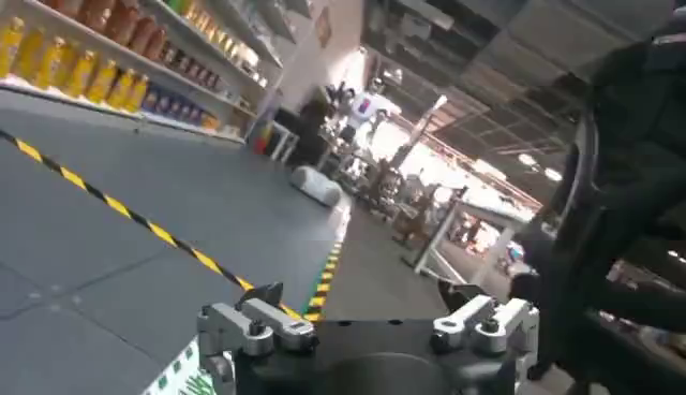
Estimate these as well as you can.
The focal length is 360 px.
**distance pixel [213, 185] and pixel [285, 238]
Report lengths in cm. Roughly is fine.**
64cm

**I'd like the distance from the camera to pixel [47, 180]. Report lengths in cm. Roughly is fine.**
116cm

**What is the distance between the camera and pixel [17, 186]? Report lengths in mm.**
1036mm

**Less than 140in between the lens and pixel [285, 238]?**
yes

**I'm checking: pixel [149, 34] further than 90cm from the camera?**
yes

